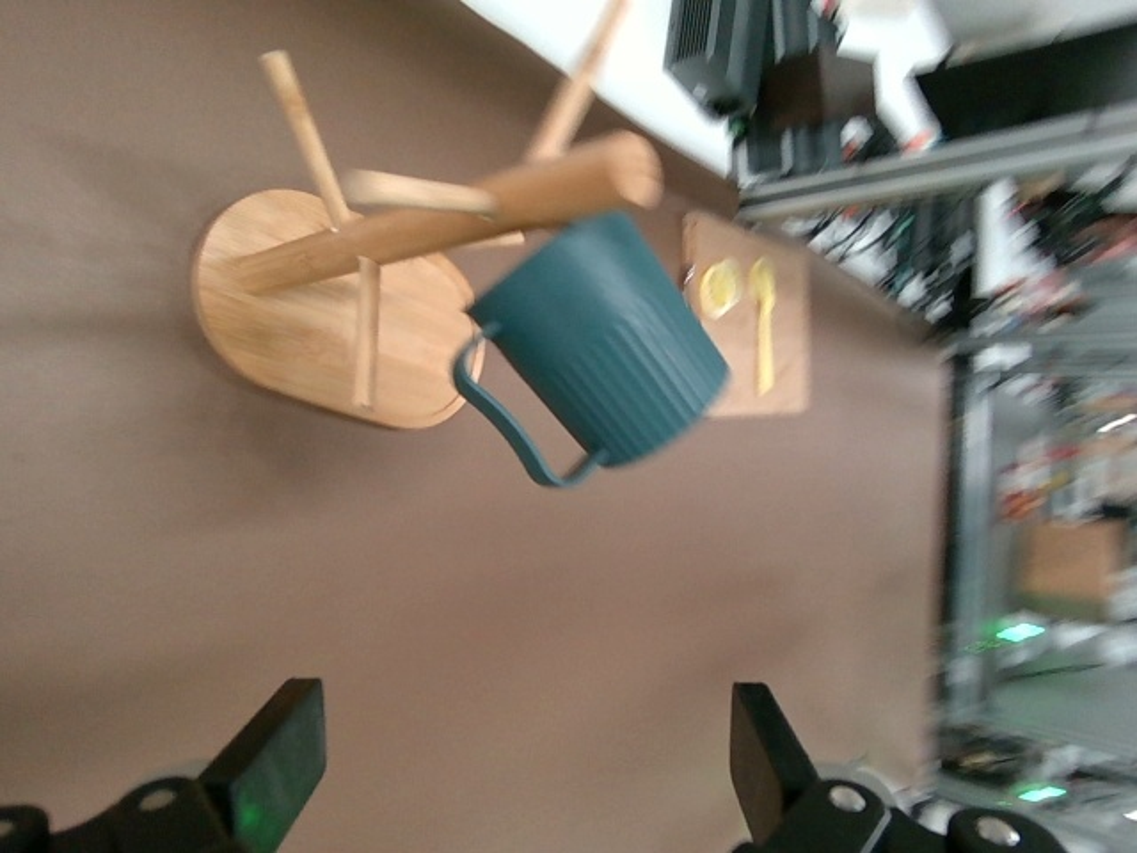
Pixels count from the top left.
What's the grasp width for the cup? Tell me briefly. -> roughly 91 mm
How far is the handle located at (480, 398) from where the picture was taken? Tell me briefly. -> 284 mm.
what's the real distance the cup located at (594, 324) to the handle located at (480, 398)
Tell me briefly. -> They're about 65 mm apart.
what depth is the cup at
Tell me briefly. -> Looks like 245 mm.
